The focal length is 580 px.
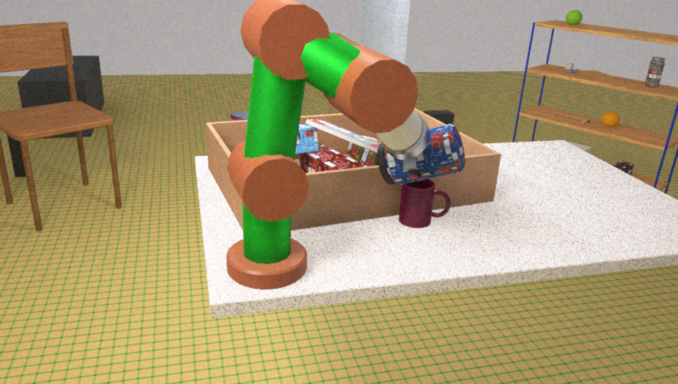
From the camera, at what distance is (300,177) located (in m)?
0.934

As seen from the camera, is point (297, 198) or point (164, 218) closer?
point (297, 198)

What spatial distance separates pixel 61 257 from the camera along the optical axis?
2426 millimetres

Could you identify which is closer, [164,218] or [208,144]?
[208,144]

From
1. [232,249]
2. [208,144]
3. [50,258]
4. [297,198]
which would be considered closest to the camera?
[297,198]

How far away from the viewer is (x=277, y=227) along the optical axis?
3.203 feet

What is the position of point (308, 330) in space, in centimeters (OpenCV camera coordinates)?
(-10.9, 49.1, 204.6)

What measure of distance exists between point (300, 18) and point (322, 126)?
0.499 meters

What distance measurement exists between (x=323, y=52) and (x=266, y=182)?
8.67 inches

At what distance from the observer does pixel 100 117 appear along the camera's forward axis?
2716 mm

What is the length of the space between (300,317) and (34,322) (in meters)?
0.927

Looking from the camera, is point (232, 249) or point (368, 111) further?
point (232, 249)

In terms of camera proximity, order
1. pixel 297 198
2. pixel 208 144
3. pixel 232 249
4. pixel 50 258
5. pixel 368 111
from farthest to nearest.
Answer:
pixel 50 258 → pixel 208 144 → pixel 232 249 → pixel 297 198 → pixel 368 111

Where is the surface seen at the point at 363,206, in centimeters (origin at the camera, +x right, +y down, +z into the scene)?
(5.2, 3.0, 123.7)

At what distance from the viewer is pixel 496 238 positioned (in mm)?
1200

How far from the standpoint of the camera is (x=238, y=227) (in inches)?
46.98

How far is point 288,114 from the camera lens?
905mm

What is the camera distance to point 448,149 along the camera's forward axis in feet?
3.340

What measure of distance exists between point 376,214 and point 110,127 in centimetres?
188.5

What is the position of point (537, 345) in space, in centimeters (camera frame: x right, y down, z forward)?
(69.8, 53.8, 203.0)

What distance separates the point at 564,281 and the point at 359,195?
1.558 meters

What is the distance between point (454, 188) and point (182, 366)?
3.568ft

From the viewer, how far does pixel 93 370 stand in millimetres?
1814
